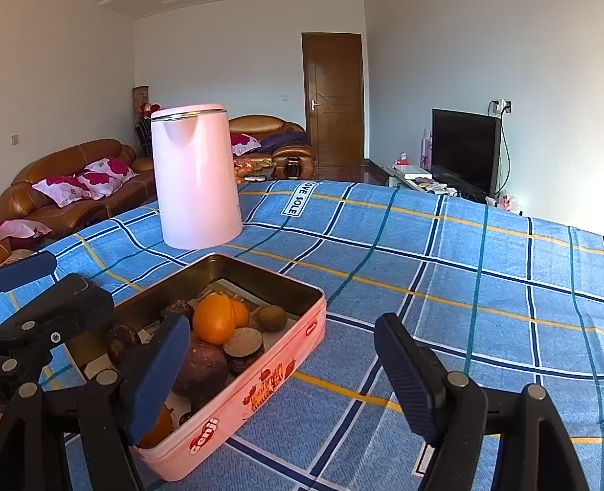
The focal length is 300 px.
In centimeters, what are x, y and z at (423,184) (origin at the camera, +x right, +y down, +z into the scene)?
(82.8, -40.5, 189.9)

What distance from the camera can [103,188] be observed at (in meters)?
2.113

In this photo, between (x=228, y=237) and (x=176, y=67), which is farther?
(x=176, y=67)

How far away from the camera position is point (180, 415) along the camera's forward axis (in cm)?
18.7

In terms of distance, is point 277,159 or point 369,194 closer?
point 369,194

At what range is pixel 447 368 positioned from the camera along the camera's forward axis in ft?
0.735

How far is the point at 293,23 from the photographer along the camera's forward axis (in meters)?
3.443

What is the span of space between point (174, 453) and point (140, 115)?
4.535 metres

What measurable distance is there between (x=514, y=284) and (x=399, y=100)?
3.187 m

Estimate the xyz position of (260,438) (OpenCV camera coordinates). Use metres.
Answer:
(-0.026, 0.135, 0.177)

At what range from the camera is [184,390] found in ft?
0.607

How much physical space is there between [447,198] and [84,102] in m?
3.895

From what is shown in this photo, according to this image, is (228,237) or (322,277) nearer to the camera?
(322,277)

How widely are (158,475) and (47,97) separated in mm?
3555

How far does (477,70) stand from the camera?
57.58 inches

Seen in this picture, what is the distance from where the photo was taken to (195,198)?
417 mm

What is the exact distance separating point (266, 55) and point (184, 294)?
4319 millimetres

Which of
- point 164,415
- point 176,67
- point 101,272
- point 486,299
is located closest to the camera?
point 164,415

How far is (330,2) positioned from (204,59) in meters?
2.063

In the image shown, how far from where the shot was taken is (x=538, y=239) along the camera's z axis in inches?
13.42

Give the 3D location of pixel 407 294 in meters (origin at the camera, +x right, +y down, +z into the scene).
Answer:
(0.120, 0.056, 0.325)

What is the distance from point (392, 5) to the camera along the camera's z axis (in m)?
2.451

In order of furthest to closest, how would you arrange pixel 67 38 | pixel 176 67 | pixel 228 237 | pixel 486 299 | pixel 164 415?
pixel 176 67 → pixel 67 38 → pixel 228 237 → pixel 486 299 → pixel 164 415
